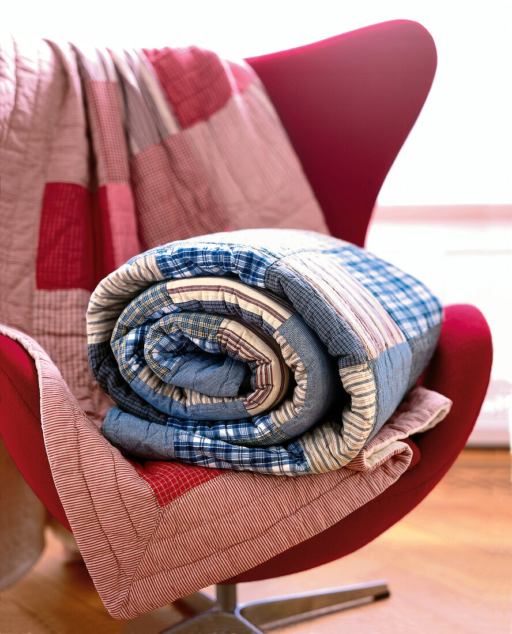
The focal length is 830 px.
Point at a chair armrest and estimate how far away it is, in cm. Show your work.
Pixel: (458, 381)
Edges: (444, 471), (472, 306)
Apparent size = sqrt((472 - 444)^2 + (471 - 306)^2) = 167 px
Physical size: about 24.9 cm
Distance from the camera = focal length * physical size / apparent size = 830 * 24.9 / 167 = 123.8 cm
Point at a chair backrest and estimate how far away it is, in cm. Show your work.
Pixel: (351, 112)
Edges: (330, 229), (372, 26)
Apparent size = sqrt((372 - 330)^2 + (229 - 26)^2) = 207 px
Physical size: about 36.6 cm
Distance from the camera = focal length * physical size / apparent size = 830 * 36.6 / 207 = 146.8 cm
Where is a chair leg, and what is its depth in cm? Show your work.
Pixel: (311, 603)
Edges: (236, 614), (388, 589)
Apparent size = sqrt((388 - 236)^2 + (614 - 589)^2) = 154 px
Physical size: about 25.7 cm
Distance from the camera = focal length * physical size / apparent size = 830 * 25.7 / 154 = 138.5 cm
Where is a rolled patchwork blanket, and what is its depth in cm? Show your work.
Pixel: (257, 350)
Edges: (89, 361), (437, 338)
Apparent size = sqrt((437 - 89)^2 + (361 - 338)^2) = 349 px
Physical size: about 44.1 cm
Distance from the camera = focal length * physical size / apparent size = 830 * 44.1 / 349 = 104.9 cm
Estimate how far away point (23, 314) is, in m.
1.270
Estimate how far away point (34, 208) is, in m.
1.298
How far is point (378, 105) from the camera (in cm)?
142.5
